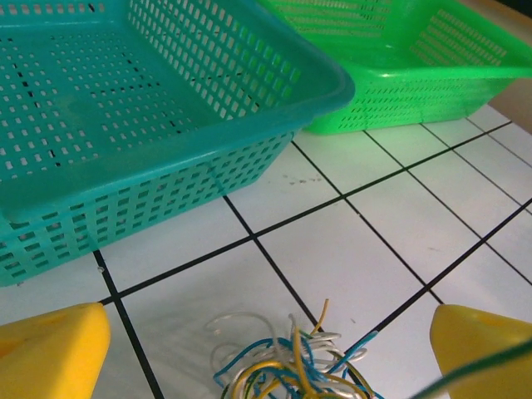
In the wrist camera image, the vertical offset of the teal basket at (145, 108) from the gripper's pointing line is 15 mm up.
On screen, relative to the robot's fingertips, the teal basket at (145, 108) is higher.
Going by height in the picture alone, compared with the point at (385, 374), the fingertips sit higher.
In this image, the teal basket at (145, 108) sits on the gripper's left.
